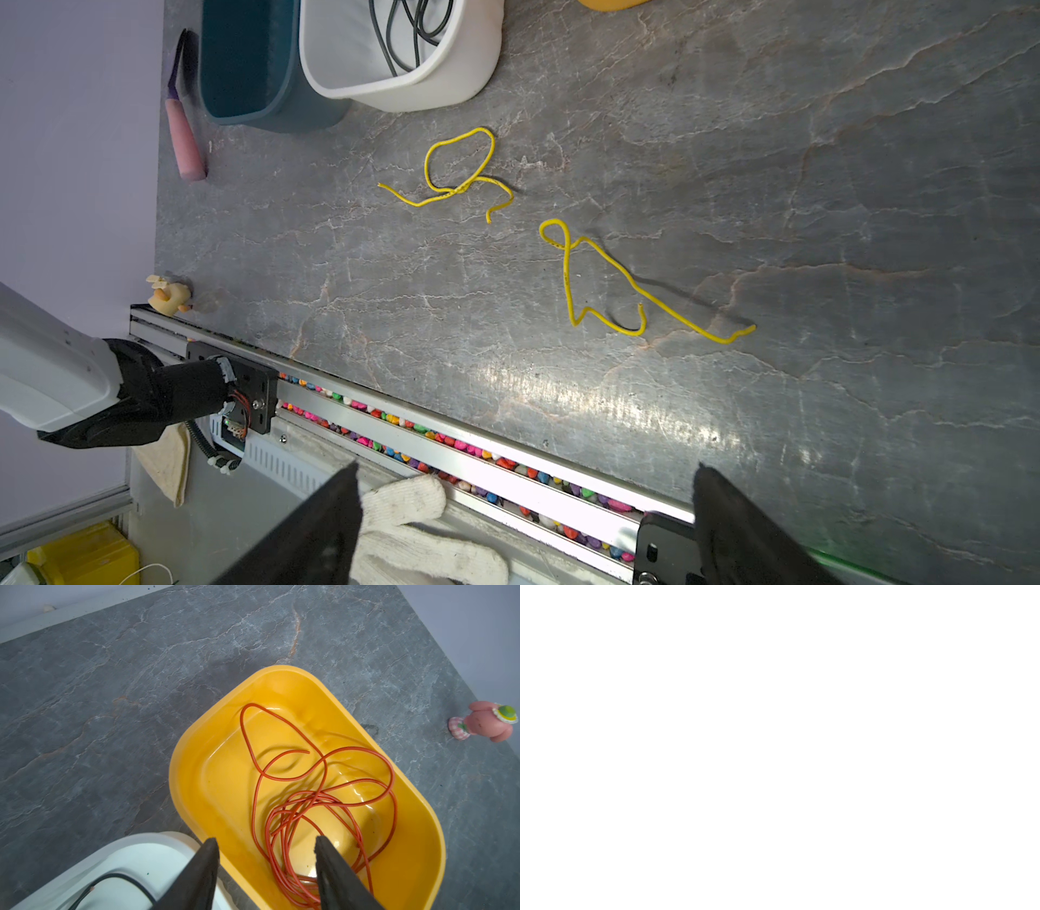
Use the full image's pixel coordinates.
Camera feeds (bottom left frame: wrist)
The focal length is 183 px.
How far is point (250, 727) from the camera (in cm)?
21.8
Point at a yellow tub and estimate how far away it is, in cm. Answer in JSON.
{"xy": [179, 764], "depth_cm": 13.9}
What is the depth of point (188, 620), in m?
0.23
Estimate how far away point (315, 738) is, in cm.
22.9
